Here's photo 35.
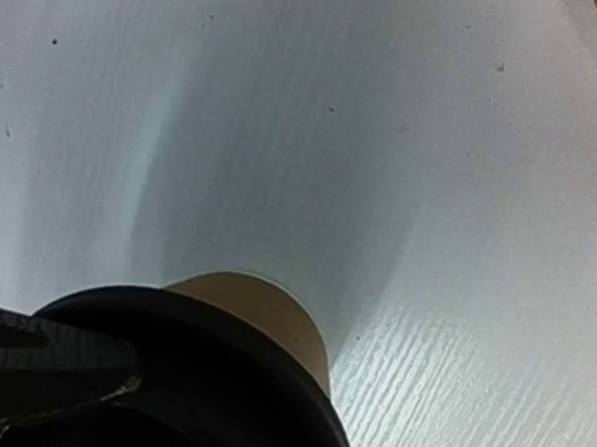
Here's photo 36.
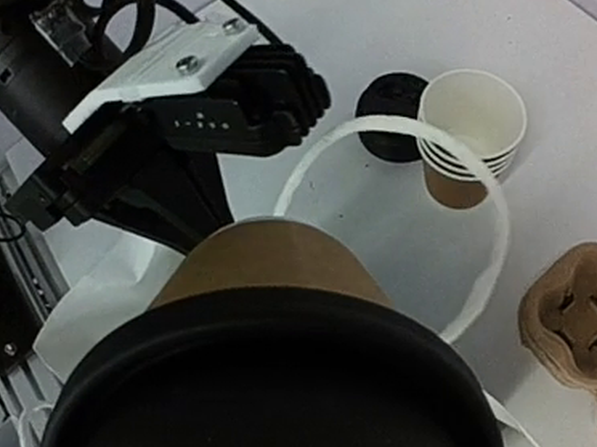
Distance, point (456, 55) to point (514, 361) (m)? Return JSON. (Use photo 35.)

{"answer_m": 0.103}

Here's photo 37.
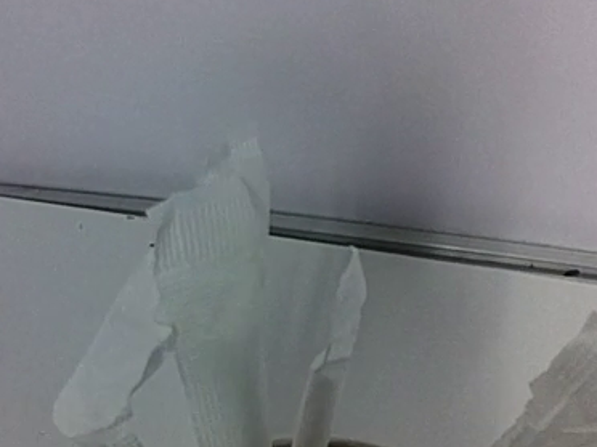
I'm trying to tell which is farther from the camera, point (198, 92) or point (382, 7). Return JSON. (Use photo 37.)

{"answer": "point (198, 92)"}

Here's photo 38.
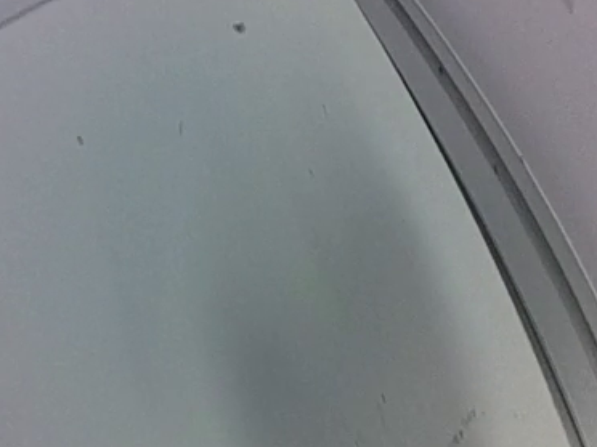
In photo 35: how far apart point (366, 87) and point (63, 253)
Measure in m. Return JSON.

{"answer_m": 0.131}

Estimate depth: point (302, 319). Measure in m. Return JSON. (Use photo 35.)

{"answer_m": 0.180}

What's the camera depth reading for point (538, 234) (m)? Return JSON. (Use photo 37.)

{"answer_m": 0.308}

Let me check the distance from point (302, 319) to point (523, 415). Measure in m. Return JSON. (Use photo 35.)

{"answer_m": 0.086}

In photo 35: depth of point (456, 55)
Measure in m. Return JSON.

{"answer_m": 0.167}

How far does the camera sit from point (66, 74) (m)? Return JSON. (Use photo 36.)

{"answer_m": 0.199}

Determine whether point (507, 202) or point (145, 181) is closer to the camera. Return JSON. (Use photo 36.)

{"answer": "point (145, 181)"}

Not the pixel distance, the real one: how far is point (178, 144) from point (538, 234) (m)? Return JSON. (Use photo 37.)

{"answer_m": 0.219}

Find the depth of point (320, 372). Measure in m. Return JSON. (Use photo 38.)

{"answer_m": 0.262}

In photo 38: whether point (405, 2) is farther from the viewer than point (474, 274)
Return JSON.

{"answer": true}

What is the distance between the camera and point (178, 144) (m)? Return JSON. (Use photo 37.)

{"answer_m": 0.317}

